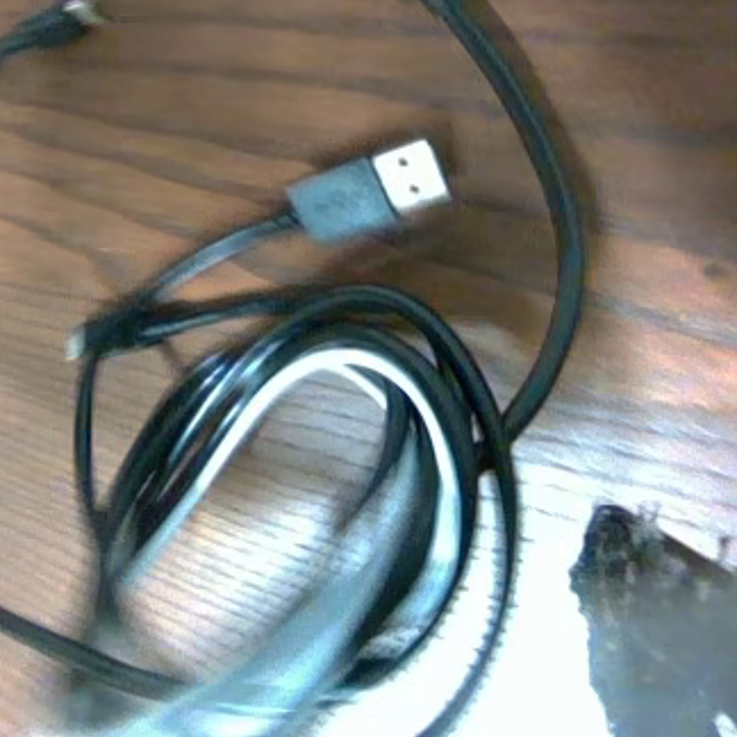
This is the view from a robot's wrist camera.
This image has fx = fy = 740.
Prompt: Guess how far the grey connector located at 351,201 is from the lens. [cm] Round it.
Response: I'd estimate 16cm.

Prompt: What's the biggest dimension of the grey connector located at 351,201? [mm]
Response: 32mm or so.

